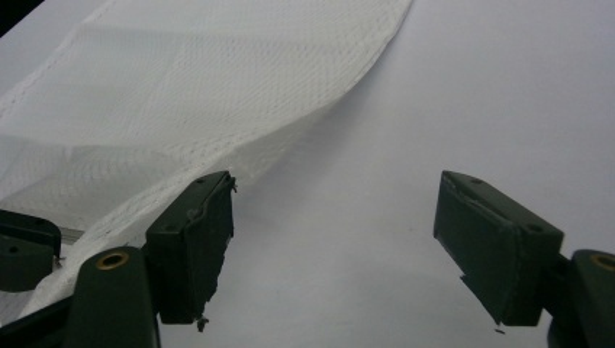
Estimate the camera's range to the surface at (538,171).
16.5 cm
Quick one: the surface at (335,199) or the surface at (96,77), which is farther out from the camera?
The surface at (96,77)
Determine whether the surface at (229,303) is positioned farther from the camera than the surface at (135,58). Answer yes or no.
No
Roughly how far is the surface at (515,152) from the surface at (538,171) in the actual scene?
1.5 cm
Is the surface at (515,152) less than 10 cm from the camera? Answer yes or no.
No
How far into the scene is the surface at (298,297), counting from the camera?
16.3 cm
